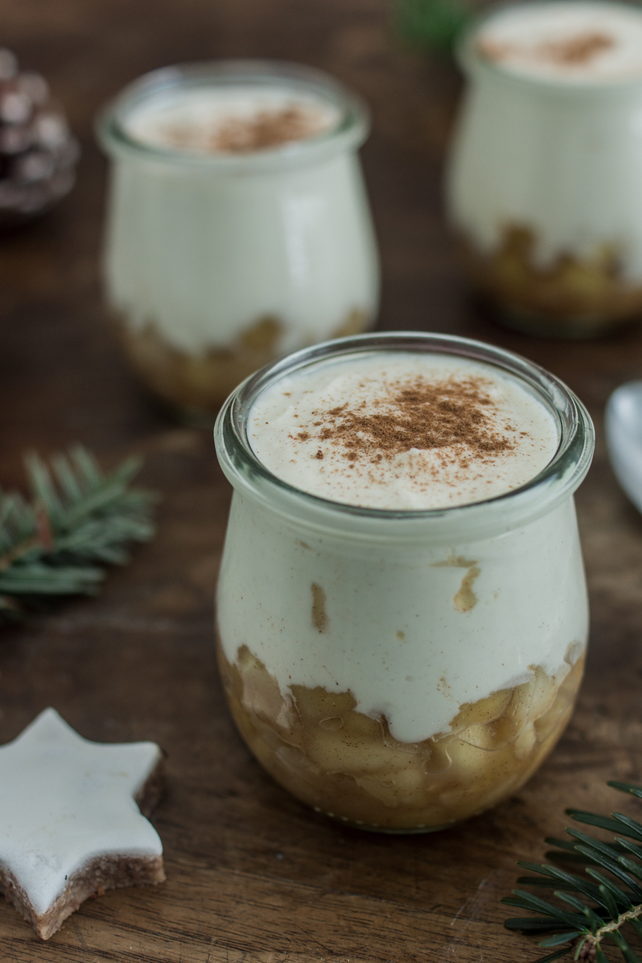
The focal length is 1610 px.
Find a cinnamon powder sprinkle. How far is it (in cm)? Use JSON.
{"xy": [416, 422], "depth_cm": 31.0}
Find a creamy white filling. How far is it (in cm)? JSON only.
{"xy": [402, 613], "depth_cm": 29.0}
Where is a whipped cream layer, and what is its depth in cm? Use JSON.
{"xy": [404, 430], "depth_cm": 30.8}
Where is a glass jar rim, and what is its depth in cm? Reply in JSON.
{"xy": [411, 519], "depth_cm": 28.0}
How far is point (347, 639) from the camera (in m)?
0.293
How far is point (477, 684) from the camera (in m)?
0.297
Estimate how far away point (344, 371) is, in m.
0.331
